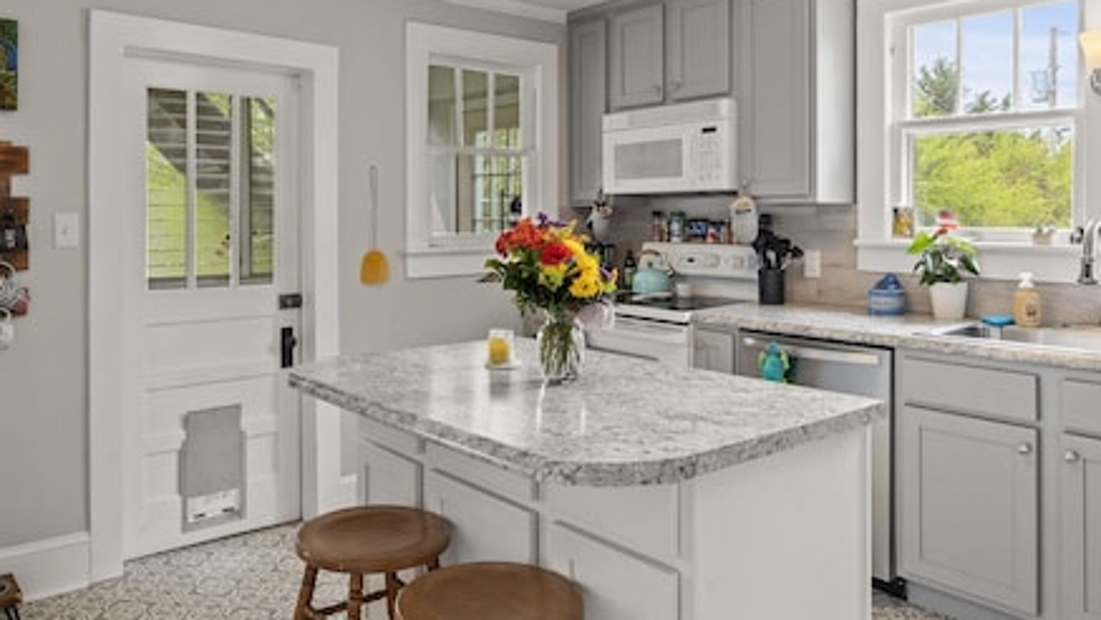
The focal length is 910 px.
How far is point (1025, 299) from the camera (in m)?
3.341
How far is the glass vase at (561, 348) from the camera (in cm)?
226.2
